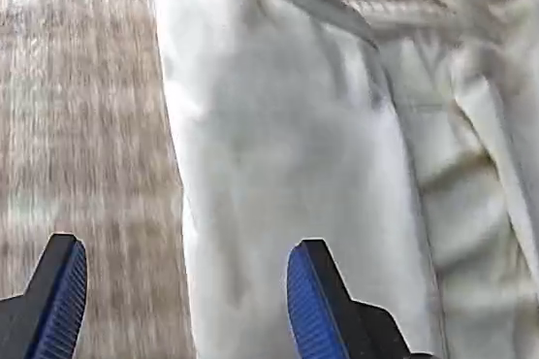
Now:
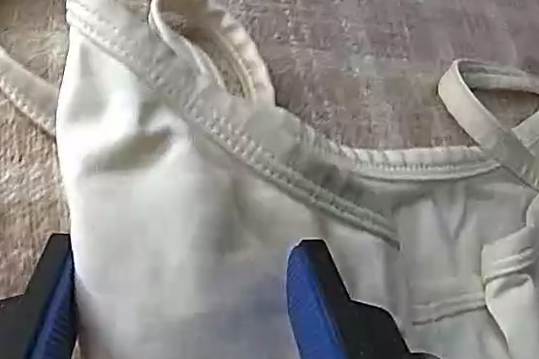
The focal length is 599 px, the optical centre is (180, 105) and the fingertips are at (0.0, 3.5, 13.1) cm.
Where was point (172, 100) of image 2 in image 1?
out of view
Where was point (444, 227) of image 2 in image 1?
[423, 56]
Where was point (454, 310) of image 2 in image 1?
[431, 107]
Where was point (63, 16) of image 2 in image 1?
out of view
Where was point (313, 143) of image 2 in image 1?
out of view
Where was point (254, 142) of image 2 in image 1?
out of view
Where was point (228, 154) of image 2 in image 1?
out of view
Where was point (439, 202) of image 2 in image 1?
[418, 40]
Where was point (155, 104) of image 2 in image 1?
out of view
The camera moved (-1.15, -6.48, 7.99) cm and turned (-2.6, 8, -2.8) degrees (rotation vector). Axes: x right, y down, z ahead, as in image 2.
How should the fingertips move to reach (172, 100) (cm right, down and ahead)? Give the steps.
In image 1: out of view, so can't triangulate
Depth ≈ 13.4 cm
Right of the camera = (x - centre x) × depth / focal length = (172 - 180) × 13.4 / 599 = -0.2 cm
Down from the camera = (y - centre y) × depth / focal length = (100 - 105) × 13.4 / 599 = -0.1 cm
Offset = (right, down, depth) - fingertips = (-0.2, -0.1, 13.4) - (0.0, 3.5, 13.1) = (-0.2, -3.6, 0.3) cm
Between the fingers? no
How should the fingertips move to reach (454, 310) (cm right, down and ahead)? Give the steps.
In image 1: (431, 107)
Lens distortion: too large to triangulate
Depth ≈ 15.3 cm
Right of the camera ≈ 7.9 cm
Down from the camera ≈ 6.0 cm
Offset = (right, down, depth) - fingertips = (7.9, 6.0, 15.3) - (0.0, 3.5, 13.1) = (7.9, 2.5, 2.2) cm
Between the fingers? no
